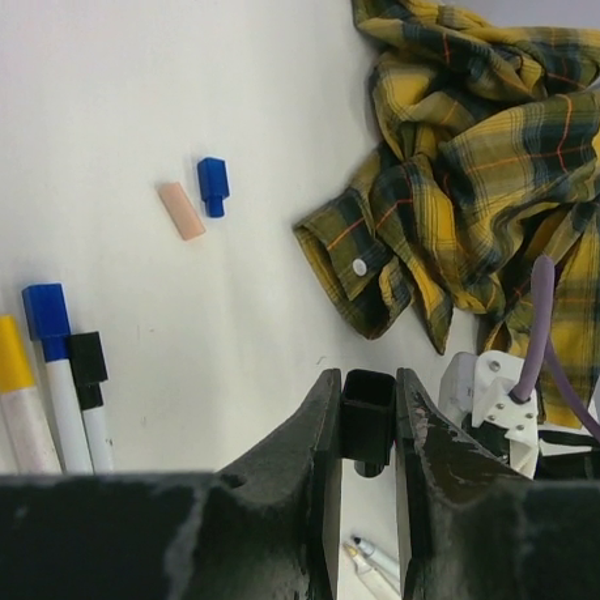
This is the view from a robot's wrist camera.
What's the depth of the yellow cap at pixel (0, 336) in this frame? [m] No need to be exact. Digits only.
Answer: 0.20
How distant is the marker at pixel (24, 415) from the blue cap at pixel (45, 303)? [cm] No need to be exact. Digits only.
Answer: 5
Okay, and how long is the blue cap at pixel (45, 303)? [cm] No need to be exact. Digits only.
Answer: 3
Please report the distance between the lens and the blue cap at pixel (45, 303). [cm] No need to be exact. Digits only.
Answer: 21
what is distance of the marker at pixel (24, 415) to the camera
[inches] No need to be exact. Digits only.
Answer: 8
